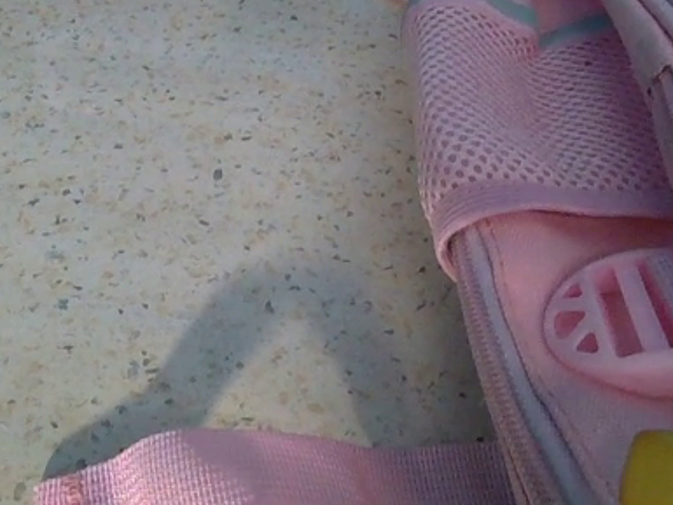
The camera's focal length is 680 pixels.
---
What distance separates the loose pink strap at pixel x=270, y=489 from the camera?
Roughly 162 millimetres.
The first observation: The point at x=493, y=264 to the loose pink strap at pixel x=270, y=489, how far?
Roughly 75 millimetres.
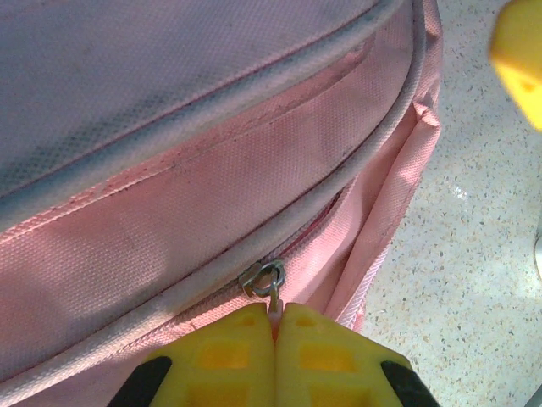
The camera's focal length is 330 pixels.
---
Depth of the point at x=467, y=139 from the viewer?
Roughly 257 millimetres.
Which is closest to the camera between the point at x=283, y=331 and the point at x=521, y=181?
The point at x=283, y=331.
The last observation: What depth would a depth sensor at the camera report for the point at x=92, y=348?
Roughly 72 millimetres.
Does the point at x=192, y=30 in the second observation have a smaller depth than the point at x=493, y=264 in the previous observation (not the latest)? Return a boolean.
True
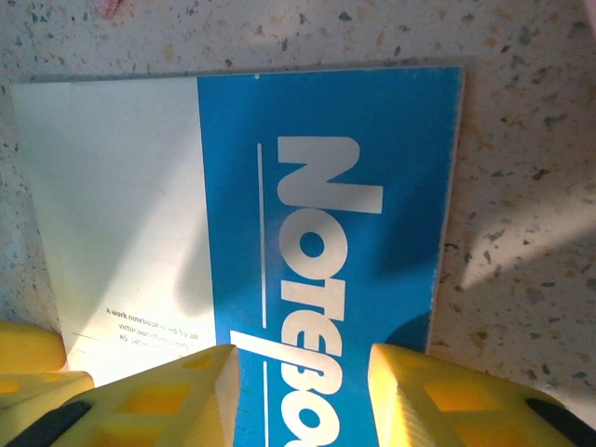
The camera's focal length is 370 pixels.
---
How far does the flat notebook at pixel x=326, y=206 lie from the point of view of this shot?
Roughly 86 millimetres.
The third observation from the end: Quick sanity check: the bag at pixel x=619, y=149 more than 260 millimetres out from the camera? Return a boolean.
False
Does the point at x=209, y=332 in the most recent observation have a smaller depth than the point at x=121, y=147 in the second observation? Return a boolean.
False
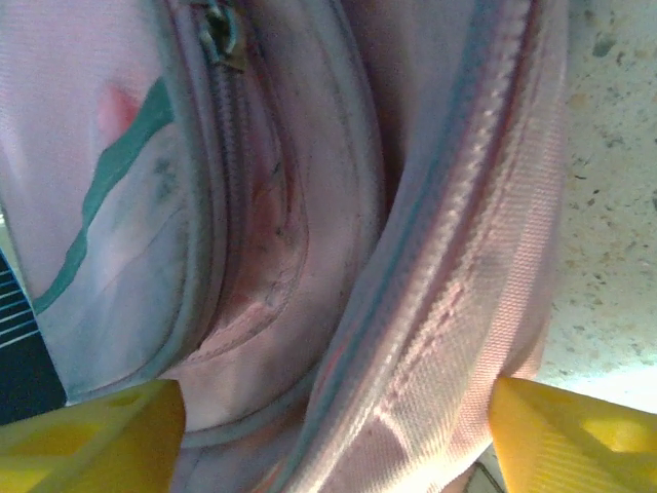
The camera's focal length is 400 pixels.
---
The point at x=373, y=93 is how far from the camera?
Roughly 95 millimetres.
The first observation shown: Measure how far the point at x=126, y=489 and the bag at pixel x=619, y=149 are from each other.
Roughly 148 millimetres.
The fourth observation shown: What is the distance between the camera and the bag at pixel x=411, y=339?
Roughly 76 millimetres.
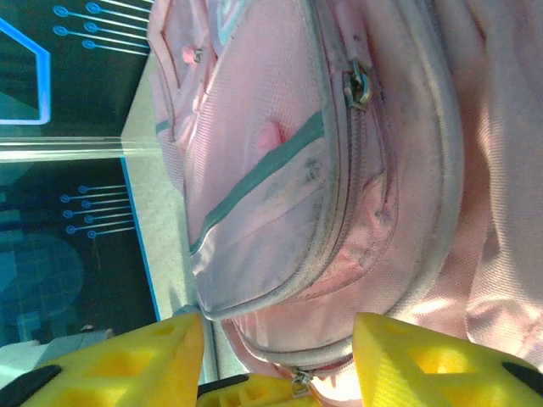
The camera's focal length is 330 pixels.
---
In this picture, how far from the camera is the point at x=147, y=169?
Roughly 641 millimetres.
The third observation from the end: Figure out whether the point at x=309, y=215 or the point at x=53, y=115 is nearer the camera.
The point at x=309, y=215.
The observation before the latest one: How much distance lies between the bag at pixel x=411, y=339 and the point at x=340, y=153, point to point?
Roughly 46 millimetres.
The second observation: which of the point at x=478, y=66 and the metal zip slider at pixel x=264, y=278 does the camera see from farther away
The point at x=478, y=66.
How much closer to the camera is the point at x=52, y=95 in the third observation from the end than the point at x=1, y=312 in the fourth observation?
511 millimetres.
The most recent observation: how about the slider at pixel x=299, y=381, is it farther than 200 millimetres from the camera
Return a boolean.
False
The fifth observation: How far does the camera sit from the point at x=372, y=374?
Roughly 77 millimetres.
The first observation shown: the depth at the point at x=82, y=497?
Roughly 158 millimetres.
